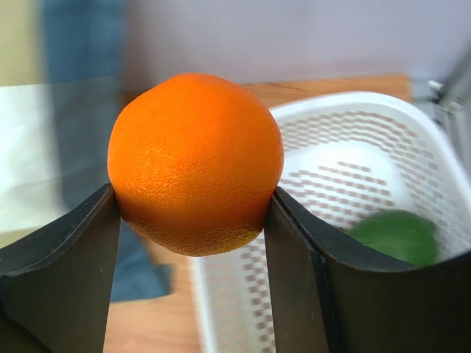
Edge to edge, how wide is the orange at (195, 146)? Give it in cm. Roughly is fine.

It measures about 6 cm.

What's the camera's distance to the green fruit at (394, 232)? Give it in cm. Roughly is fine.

31 cm.

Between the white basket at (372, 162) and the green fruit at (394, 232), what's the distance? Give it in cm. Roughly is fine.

About 10 cm.

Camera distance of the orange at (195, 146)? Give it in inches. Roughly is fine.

Roughly 4 in.

